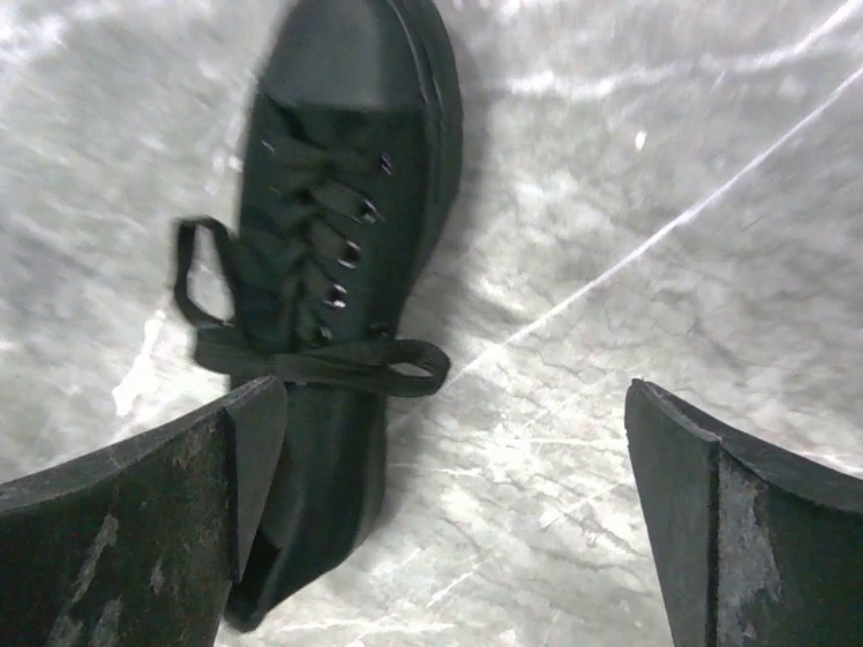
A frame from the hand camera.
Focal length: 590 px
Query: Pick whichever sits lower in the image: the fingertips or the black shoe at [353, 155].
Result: the fingertips
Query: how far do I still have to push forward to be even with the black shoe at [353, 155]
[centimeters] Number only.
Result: 9.3
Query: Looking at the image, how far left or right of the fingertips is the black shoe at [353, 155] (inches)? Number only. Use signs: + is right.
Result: -1.5
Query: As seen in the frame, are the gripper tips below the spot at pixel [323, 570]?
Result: no
